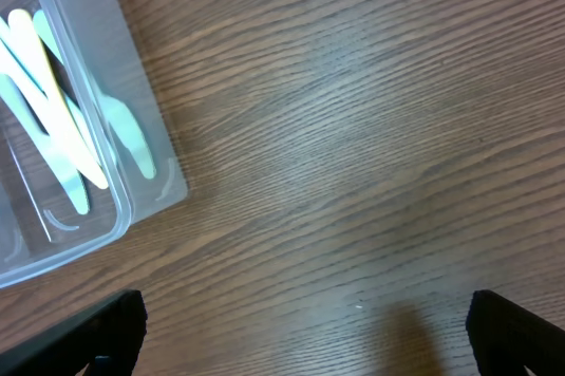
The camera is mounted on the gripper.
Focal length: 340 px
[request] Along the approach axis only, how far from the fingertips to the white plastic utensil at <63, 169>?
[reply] 21.8 cm in the pointing direction.
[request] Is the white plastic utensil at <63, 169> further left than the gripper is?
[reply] Yes.
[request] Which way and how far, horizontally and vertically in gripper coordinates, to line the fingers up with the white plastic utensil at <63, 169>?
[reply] Move the gripper 22.1 cm to the left and 4.7 cm down.
